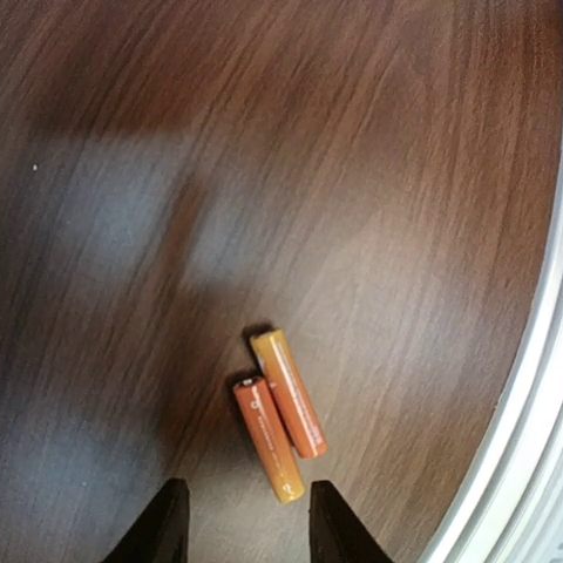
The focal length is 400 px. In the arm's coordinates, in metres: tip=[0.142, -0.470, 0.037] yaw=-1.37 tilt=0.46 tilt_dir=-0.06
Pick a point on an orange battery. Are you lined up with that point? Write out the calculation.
Orange battery: at (251, 392)
Spot straight below the gripper: (237, 455)
Gap right in the picture: about 0.004 m
Gap up in the picture: about 0.024 m
Picture right, in the arm's axes = (cos(yaw), sin(yaw)) = (cos(-1.37), sin(-1.37)) = (0.199, -0.980)
Picture up, in the arm's axes = (-sin(yaw), cos(yaw)) = (0.980, 0.199)
Move = gap right * picture right + gap up * picture up = 0.004 * (0.199, -0.980) + 0.024 * (0.980, 0.199) = (0.024, 0.001) m
Target = tip + move = (0.142, -0.470) + (0.024, 0.001) = (0.166, -0.469) m
Length of the move = sqrt(0.024^2 + 0.001^2) = 0.024 m
Lined up (within 0.02 m)? 0.024 >= 0.02, so no
